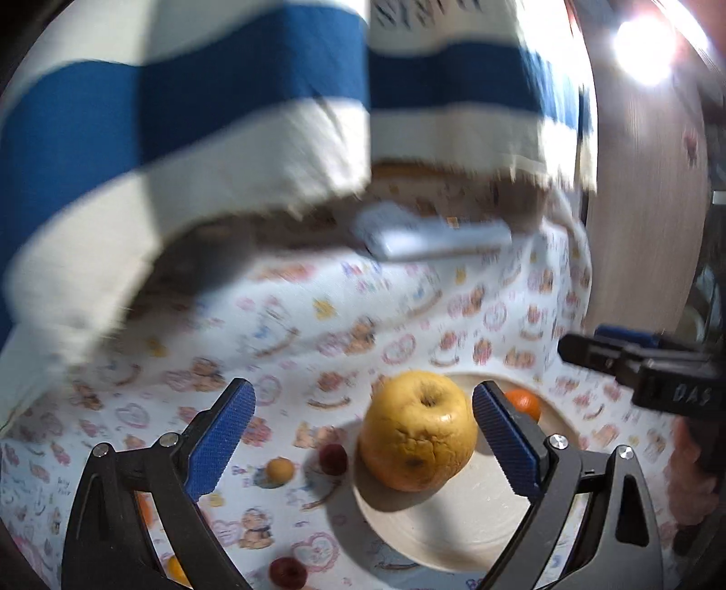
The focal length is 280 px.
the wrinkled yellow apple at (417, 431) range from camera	15.6 cm.
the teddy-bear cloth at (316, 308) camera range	20.9 cm.
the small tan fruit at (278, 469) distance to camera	18.7 cm.
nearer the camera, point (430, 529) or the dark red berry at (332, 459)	Point (430, 529).
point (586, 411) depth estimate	22.2 cm.
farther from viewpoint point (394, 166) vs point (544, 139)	Point (394, 166).
